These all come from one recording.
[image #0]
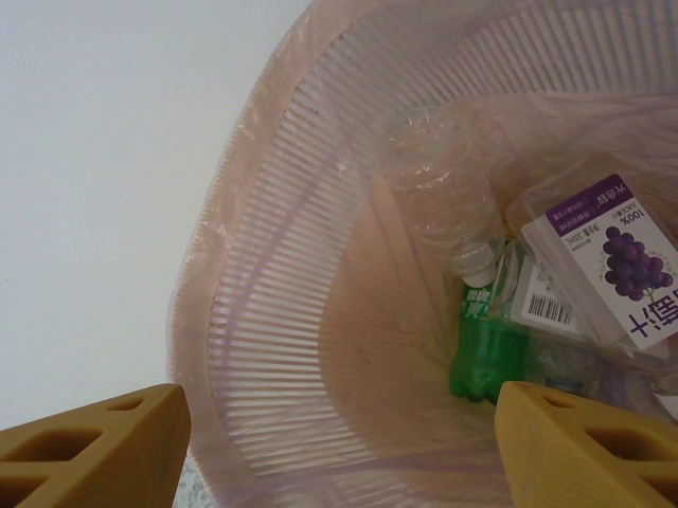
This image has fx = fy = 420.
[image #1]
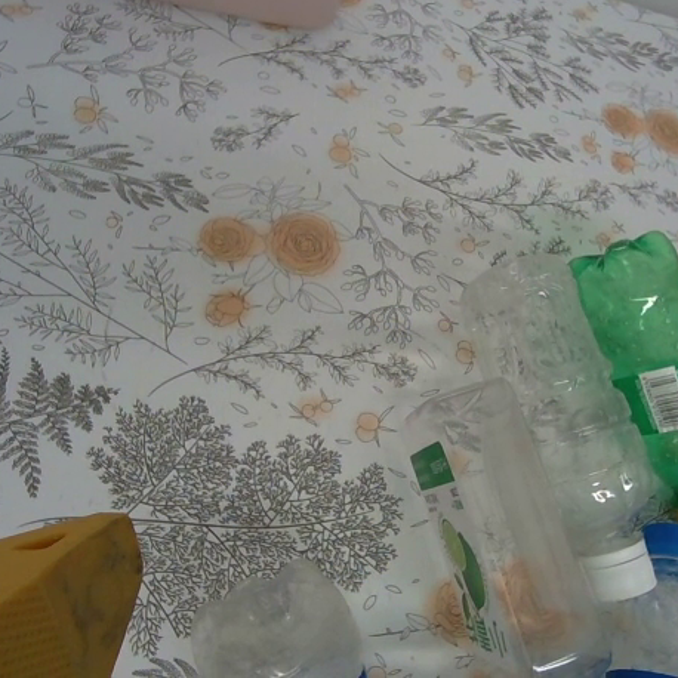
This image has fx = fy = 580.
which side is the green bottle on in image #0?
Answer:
right
